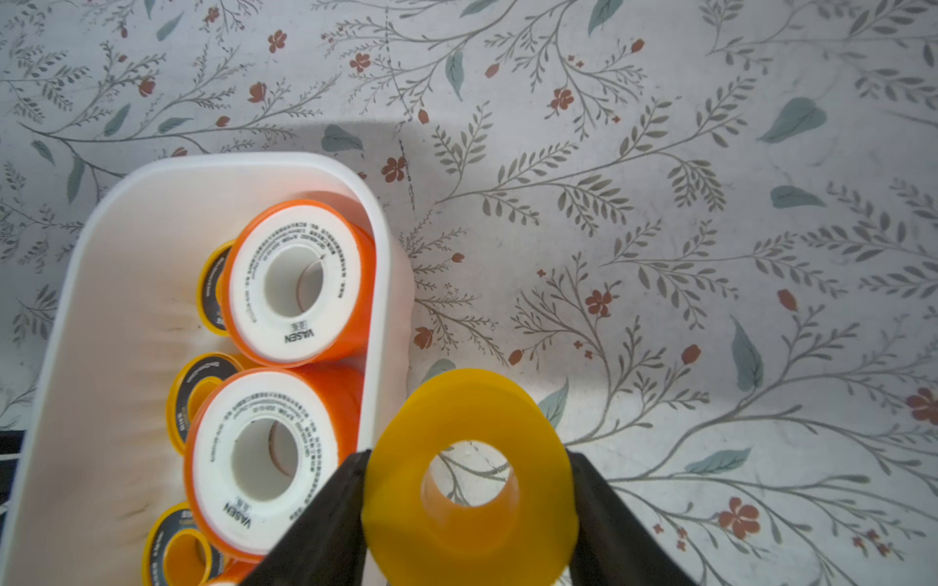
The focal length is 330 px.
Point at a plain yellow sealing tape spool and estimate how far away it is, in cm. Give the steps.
Pixel: (437, 542)
Opposite edges: (365, 477), (572, 477)
Apparent size = 572 − 365 = 207 px
True size ≈ 5.4 cm
Depth = focal length × true size ÷ apparent size = 330 × 5.4 ÷ 207 = 8.6 cm
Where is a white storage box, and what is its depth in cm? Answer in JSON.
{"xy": [99, 474], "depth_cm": 17.7}
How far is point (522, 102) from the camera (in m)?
0.20
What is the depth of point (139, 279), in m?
0.19
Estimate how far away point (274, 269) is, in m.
0.16
